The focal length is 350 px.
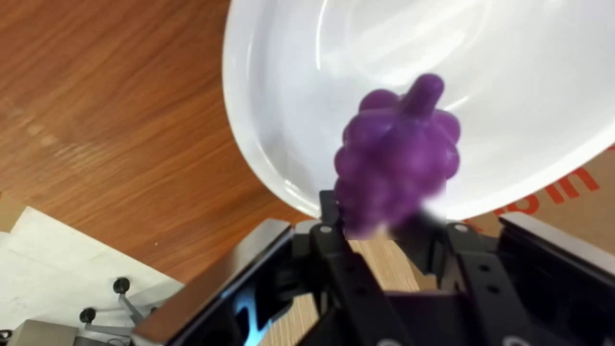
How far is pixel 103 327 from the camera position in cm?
208.8

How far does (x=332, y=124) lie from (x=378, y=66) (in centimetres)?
4.5

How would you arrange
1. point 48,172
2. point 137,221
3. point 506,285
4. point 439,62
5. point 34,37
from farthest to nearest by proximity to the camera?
point 137,221, point 48,172, point 439,62, point 34,37, point 506,285

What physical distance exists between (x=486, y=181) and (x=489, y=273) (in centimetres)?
13.2

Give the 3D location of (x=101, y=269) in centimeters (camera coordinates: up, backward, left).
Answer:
(-46.2, -170.6, 99.9)

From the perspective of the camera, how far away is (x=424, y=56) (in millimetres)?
216

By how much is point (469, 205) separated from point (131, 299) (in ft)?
7.009

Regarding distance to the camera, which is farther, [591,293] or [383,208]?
[383,208]

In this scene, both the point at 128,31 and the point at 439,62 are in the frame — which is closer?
the point at 128,31

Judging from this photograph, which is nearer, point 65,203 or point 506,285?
point 506,285

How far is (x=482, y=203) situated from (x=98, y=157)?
0.252 metres

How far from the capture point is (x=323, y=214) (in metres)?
0.142

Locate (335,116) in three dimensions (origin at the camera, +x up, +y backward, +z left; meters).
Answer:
(0.037, -0.224, -0.017)

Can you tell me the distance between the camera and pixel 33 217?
4.504 ft

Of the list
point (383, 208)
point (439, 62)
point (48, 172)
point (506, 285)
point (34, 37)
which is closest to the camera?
point (506, 285)

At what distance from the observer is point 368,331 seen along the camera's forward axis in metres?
0.072

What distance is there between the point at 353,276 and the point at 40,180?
26.0 centimetres

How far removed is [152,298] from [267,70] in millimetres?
2108

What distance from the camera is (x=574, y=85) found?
183 mm

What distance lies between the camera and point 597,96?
174 mm

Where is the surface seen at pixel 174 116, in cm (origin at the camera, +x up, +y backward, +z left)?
(3.8, -22.7, 8.6)

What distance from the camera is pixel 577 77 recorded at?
18.1cm

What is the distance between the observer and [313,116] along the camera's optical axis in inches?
8.39
